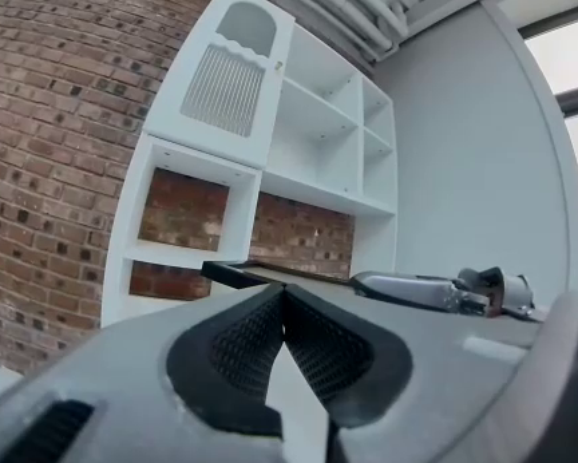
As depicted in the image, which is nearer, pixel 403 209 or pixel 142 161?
pixel 142 161

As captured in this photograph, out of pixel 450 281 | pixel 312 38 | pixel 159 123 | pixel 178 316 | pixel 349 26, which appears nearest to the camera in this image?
pixel 178 316

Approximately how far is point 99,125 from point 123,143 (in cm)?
11.6

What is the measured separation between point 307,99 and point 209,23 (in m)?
0.400

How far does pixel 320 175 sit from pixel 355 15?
1.119m

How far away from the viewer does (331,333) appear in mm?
80

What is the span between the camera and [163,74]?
21.58 inches

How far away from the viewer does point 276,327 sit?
108mm

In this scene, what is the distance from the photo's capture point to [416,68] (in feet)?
3.431

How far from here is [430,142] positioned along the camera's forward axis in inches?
41.09

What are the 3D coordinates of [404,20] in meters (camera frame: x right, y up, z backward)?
(0.876, 1.454, -0.838)

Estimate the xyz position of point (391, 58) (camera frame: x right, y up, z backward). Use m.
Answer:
(0.902, 1.415, -1.202)

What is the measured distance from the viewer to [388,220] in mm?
906

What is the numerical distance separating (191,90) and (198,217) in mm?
440

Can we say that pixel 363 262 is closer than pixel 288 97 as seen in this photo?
No

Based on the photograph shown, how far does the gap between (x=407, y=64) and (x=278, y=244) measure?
165.5cm

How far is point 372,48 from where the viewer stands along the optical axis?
106.6 cm

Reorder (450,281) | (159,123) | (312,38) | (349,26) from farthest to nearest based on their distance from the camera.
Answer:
(349,26) > (312,38) > (159,123) > (450,281)

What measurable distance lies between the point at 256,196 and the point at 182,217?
13.42 inches

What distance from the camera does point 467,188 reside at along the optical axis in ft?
2.914

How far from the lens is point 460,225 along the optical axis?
0.921m

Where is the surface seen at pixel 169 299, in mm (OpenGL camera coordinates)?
(-375, -229, -593)

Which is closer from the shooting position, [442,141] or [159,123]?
[159,123]
